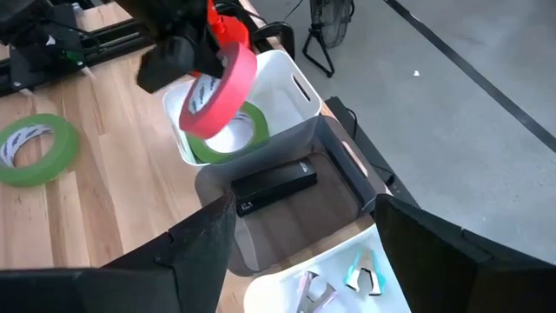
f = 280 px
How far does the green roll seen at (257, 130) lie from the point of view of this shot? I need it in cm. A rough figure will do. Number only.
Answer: 43
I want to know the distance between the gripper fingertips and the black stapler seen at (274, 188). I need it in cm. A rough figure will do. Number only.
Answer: 26
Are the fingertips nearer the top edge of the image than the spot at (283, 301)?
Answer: yes
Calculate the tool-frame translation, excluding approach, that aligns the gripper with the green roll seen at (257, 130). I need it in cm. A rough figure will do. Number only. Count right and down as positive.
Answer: [-5, 6]
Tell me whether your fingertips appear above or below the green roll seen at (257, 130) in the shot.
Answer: below
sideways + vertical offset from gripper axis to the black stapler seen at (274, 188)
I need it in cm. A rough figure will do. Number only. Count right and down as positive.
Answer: [-2, 11]
